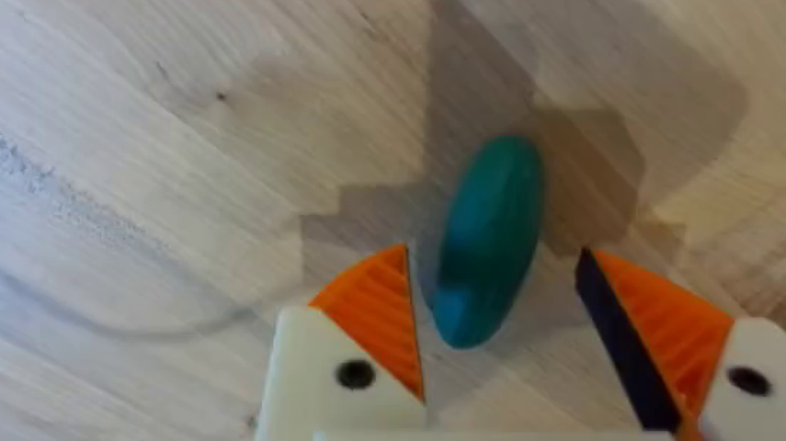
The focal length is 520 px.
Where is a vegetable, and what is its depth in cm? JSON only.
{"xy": [490, 241], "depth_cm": 17.0}
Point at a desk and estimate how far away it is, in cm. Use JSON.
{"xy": [134, 158], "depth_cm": 18.7}
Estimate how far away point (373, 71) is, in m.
0.173
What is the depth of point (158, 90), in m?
0.175
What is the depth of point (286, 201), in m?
0.196
